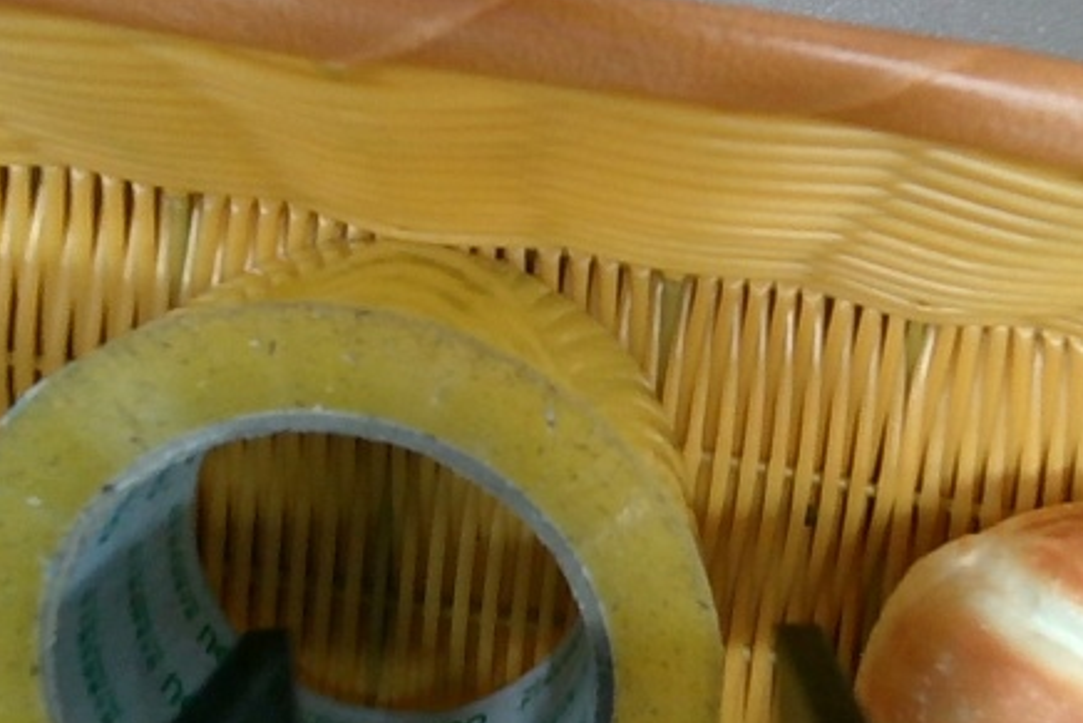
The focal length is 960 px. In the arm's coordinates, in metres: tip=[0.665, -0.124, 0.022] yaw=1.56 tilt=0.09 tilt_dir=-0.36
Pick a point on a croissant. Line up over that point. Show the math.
Croissant: at (1056, 632)
Spot straight below the gripper: (544, 594)
Offset right in the picture ≈ 0.081 m
Offset up in the picture ≈ 0.013 m (measured parallel to the ground, though from here the point appears below the landing spot)
Picture right, in the arm's axes = (cos(yaw), sin(yaw)) = (cos(1.56), sin(1.56)) = (0.011, 1.000)
Picture up, in the arm's axes = (-sin(yaw), cos(yaw)) = (-1.000, 0.011)
Move = offset right × picture right + offset up × picture up = 0.081 × (0.011, 1.000) + 0.013 × (-1.000, 0.011) = (-0.012, 0.081) m
Target = tip + move = (0.665, -0.124) + (-0.012, 0.081) = (0.653, -0.043) m
Length of the move = √((-0.012)² + 0.081²) = 0.082 m
Lined up to begin with (within 0.02 m)? 0.082 ≥ 0.02, so no
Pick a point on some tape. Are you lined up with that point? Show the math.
Tape: at (311, 423)
Spot straight below the gripper: (544, 594)
Offset right in the picture ≈ -0.025 m
Offset up in the picture ≈ 0.052 m
Picture right, in the arm's axes = (cos(yaw), sin(yaw)) = (cos(1.56), sin(1.56)) = (0.011, 1.000)
Picture up, in the arm's axes = (-sin(yaw), cos(yaw)) = (-1.000, 0.011)
Move = offset right × picture right + offset up × picture up = -0.025 × (0.011, 1.000) + 0.052 × (-1.000, 0.011) = (-0.052, -0.024) m
Target = tip + move = (0.665, -0.124) + (-0.052, -0.024) = (0.613, -0.148) m
Length of the move = √((-0.052)² + (-0.024)²) = 0.057 m
Lined up (within 0.02 m)? 0.057 ≥ 0.02, so no
